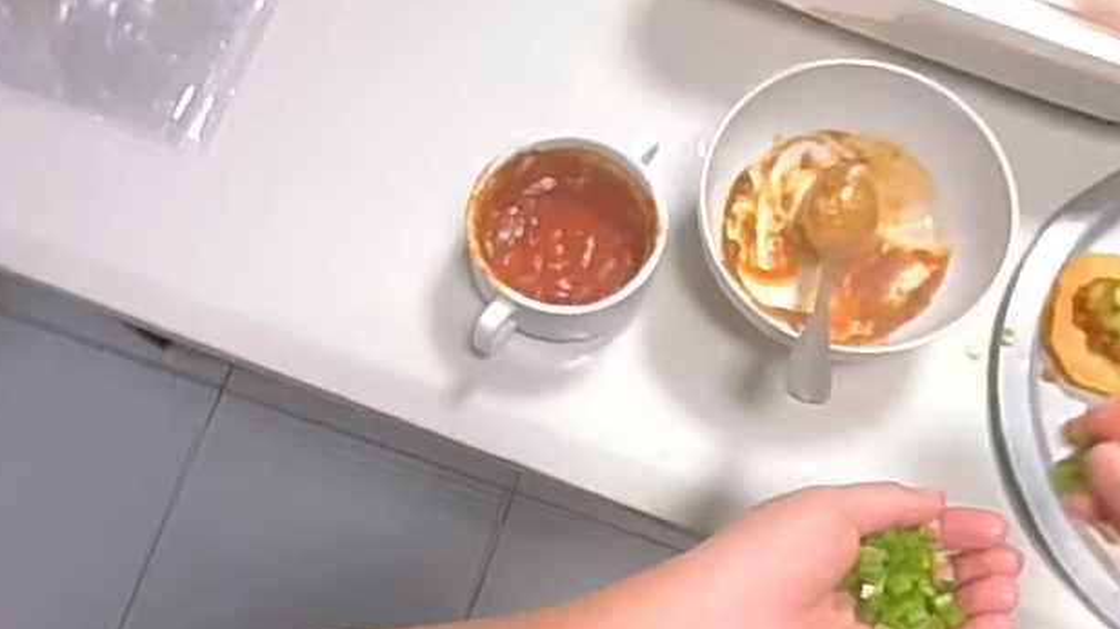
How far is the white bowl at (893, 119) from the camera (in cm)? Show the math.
Opposite edges: (696, 207), (1018, 207)
Physical size ≈ 17.3 cm
Apparent size = 1018 − 696 = 322 px
Focal length ≈ 1020 px
Distance from the camera = focal length × physical size ÷ apparent size = 1020 × 17.3 ÷ 322 = 54.8 cm
